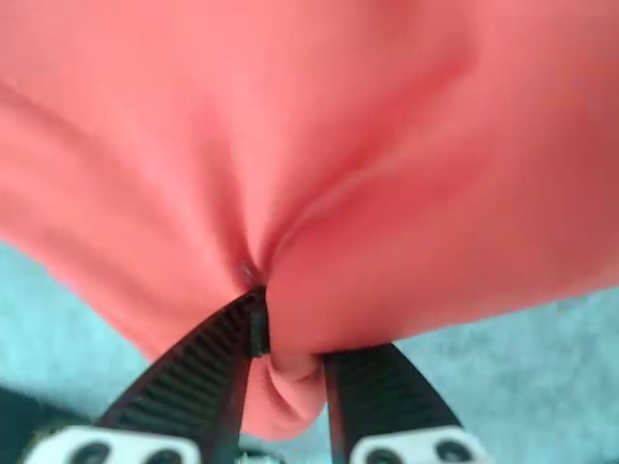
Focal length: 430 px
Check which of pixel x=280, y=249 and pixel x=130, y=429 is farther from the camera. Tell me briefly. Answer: Pixel x=280, y=249 is farther.
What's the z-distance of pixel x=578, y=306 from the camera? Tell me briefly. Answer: 14.4 centimetres, roughly.
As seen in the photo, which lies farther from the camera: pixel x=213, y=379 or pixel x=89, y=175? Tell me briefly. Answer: I'd go with pixel x=89, y=175.
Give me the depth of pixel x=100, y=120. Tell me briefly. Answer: The depth is 13.3 centimetres.
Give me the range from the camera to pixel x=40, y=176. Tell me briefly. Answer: Roughly 14.3 centimetres.
